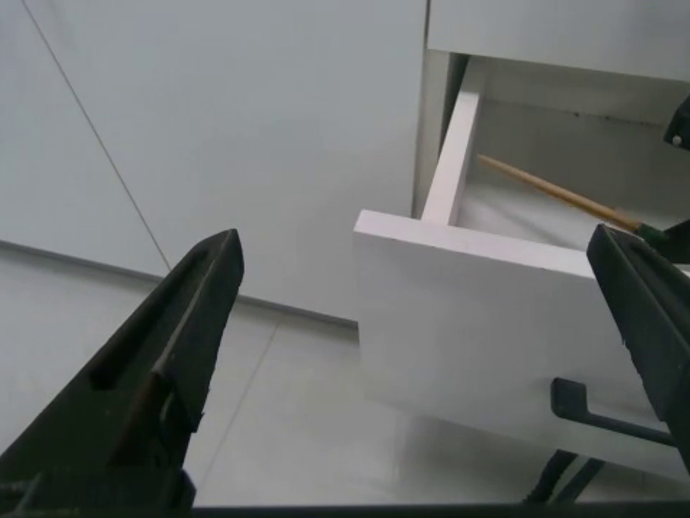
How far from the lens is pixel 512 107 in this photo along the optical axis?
1.969 ft

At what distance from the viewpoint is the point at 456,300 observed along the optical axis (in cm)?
26.4

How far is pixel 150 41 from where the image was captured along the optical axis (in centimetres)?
45.0

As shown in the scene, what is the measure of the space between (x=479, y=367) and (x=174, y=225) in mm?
479

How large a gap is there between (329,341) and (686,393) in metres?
0.68

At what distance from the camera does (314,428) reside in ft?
2.19

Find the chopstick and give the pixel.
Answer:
[551, 190]

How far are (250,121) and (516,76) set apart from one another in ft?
1.12

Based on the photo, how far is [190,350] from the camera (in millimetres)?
95

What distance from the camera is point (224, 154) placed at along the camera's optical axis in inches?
20.62

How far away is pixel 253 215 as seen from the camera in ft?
1.92

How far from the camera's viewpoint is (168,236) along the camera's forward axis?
0.67 m

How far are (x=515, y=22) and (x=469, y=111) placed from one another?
2.75 inches

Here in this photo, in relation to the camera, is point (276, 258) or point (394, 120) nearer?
point (394, 120)

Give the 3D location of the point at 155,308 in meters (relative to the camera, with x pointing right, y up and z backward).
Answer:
(-0.038, -0.010, -0.098)

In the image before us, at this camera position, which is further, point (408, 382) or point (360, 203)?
point (360, 203)

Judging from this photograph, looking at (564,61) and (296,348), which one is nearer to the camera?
(564,61)

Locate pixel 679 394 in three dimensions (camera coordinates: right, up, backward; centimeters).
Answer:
(6.4, -2.6, -8.5)
